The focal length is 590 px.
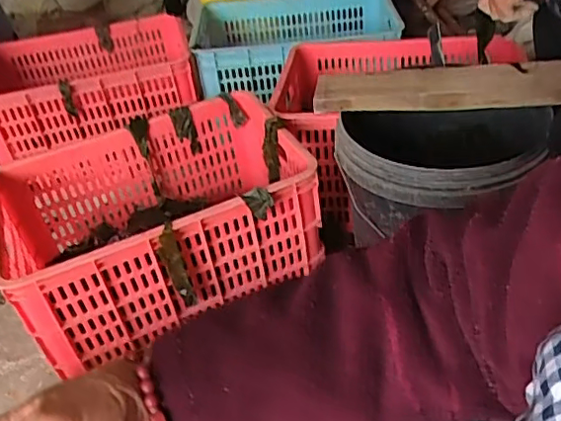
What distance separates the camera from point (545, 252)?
254 mm

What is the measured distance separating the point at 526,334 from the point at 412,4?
2.414 m

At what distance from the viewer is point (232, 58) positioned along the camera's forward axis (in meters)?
1.565

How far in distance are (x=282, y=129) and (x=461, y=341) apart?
0.841 m

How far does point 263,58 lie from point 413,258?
1337 mm

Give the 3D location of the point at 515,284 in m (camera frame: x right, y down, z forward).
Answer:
(0.116, 0.037, 0.285)

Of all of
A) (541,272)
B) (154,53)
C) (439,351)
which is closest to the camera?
(541,272)

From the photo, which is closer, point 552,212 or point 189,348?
point 552,212

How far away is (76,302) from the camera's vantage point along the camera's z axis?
93.2 centimetres

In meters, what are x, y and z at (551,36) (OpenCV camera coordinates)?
(0.417, -0.268, 0.881)

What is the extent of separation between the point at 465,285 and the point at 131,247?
0.683 metres

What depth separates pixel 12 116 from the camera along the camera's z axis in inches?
57.54

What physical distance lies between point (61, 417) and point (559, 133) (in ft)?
2.578

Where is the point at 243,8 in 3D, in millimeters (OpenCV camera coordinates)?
(-114, -626, 1831)

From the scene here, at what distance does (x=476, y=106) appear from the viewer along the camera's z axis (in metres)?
0.913

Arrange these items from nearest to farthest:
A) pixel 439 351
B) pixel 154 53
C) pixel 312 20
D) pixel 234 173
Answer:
pixel 439 351 → pixel 234 173 → pixel 154 53 → pixel 312 20

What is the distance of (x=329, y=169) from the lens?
1268mm

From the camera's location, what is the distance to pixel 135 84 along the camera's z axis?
151.7 centimetres

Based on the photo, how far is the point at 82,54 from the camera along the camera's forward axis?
1.769 meters

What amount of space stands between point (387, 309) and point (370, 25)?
6.879ft

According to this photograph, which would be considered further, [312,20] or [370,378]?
[312,20]

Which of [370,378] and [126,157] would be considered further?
[126,157]

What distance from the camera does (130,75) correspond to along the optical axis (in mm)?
1493
